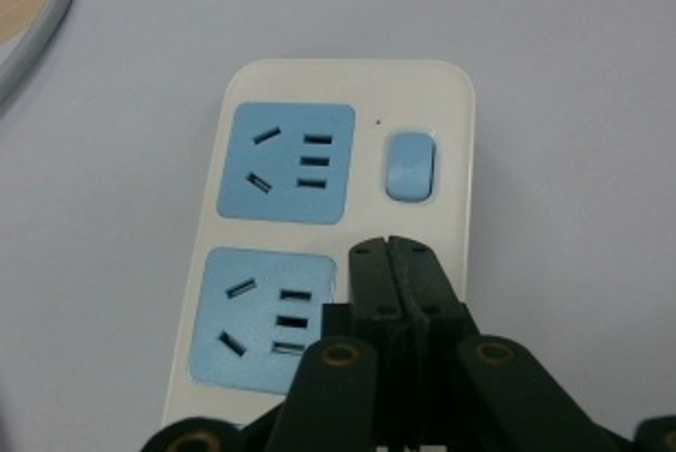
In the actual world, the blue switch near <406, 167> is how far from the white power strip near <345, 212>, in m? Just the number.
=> 0.019
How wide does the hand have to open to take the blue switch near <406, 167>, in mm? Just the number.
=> 11
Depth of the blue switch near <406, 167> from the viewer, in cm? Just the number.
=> 11.8
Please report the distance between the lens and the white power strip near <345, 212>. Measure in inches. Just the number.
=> 4.7
